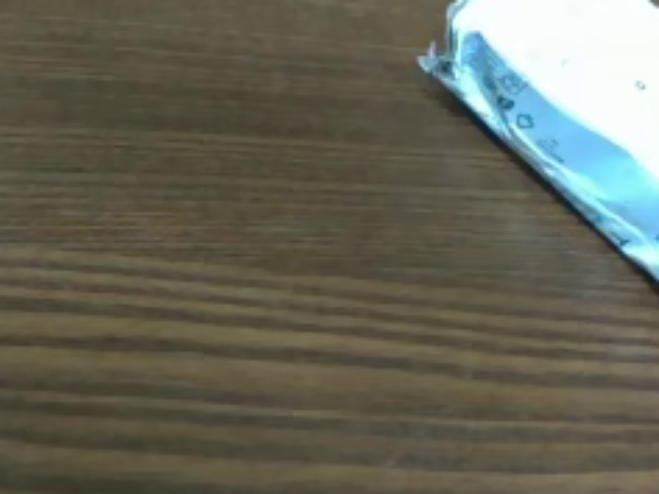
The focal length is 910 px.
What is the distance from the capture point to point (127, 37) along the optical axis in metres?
0.24

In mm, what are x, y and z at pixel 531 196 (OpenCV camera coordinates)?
(56, -14, 263)

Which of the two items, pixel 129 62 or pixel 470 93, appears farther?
pixel 470 93

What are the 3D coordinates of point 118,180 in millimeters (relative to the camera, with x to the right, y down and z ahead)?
(-53, -17, 222)

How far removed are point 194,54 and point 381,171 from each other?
0.198 feet

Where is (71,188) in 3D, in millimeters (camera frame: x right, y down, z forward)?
(-63, -14, 216)

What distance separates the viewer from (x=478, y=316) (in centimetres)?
24.0

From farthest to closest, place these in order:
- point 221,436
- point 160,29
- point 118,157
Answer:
point 160,29
point 118,157
point 221,436

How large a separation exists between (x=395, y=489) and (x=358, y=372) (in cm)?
2.8

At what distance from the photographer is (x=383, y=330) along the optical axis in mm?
229

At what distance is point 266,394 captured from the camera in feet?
0.69

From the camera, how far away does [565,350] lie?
0.802 feet

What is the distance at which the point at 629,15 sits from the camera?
0.27 m

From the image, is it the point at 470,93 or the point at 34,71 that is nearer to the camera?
the point at 34,71

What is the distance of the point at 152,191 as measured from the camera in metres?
0.22

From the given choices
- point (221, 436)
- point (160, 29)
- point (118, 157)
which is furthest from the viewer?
point (160, 29)

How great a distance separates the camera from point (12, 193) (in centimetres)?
21.0

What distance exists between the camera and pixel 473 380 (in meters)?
0.23

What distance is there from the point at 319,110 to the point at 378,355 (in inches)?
2.78

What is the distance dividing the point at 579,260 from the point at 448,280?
0.04 metres

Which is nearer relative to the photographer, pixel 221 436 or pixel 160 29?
pixel 221 436

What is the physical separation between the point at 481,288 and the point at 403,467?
0.05 metres

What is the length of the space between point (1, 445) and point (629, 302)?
0.548 feet
